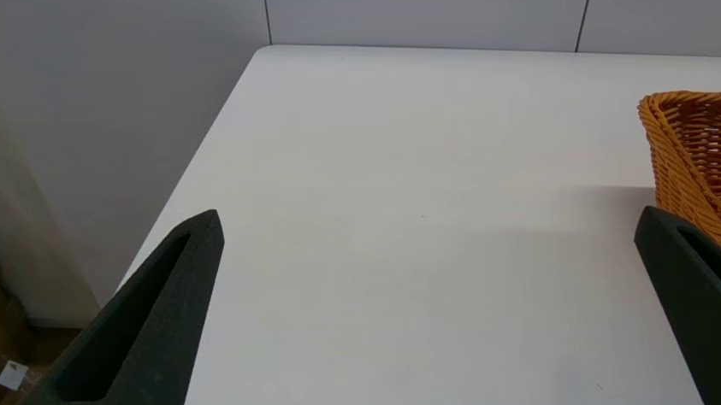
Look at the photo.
Q: What's the distance to the spot at (686,200) from the camera position?
A: 369 mm.
Q: How much distance separates the camera from the spot at (144,389)?
A: 77 mm.
Q: Estimate the distance between the camera and the spot at (653,9).
A: 688 mm.
Q: Depth of the spot at (224,91) from the viewer?
A: 808 mm.
Q: What distance is the spot at (271,266) from the camera at?
A: 415 mm.
